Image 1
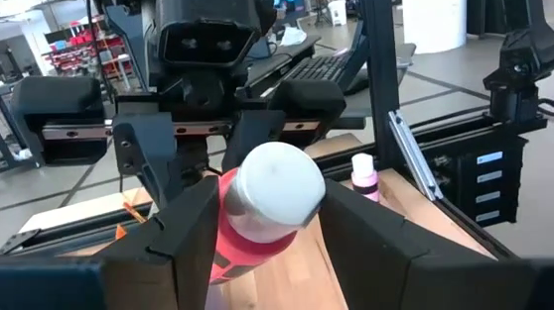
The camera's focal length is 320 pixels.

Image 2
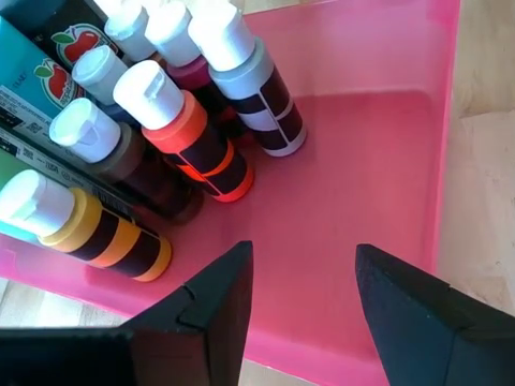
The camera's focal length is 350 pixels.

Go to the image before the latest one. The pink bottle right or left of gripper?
right

